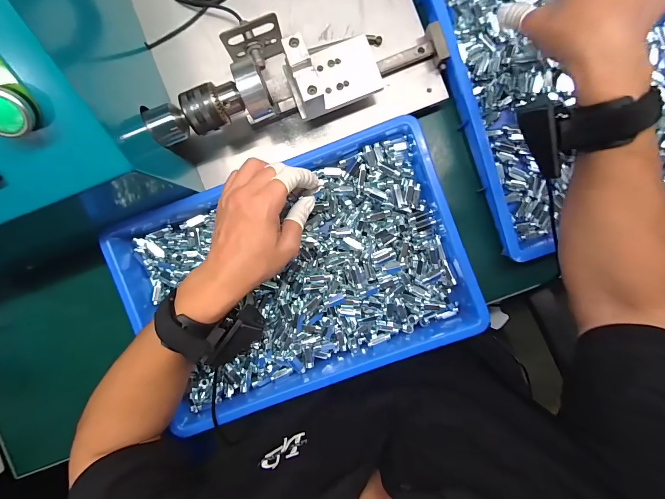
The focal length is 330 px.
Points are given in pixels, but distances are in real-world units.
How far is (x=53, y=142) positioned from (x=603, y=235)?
438mm

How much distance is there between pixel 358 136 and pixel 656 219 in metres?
0.269

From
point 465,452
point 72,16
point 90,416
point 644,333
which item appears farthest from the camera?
point 72,16

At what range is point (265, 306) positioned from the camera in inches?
15.38

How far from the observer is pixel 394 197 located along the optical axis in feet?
1.205

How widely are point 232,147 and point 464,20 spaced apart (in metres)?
0.316

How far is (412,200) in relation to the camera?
0.366 metres

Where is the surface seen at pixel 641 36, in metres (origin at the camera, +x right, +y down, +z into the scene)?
(0.225, -0.155, 0.238)

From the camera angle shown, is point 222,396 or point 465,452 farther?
point 222,396

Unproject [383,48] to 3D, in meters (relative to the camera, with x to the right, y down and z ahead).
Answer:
(0.060, -0.236, 0.382)

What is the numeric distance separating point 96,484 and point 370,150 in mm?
395

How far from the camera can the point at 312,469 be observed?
0.259 meters

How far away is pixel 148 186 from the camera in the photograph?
1.241 ft

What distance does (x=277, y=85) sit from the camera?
0.381 meters

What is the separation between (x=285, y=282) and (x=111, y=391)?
19.4 centimetres

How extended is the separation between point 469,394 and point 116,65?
0.538m

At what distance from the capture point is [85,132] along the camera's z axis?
0.233 metres

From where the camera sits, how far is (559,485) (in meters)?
0.206

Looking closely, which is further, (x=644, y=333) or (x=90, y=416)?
(x=90, y=416)

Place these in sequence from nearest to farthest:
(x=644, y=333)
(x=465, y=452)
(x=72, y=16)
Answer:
(x=465, y=452)
(x=644, y=333)
(x=72, y=16)

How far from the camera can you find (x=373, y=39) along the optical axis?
372 millimetres

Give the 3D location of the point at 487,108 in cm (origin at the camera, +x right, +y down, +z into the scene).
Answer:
(18.6, -16.8, 39.0)

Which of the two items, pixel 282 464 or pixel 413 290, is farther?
pixel 413 290
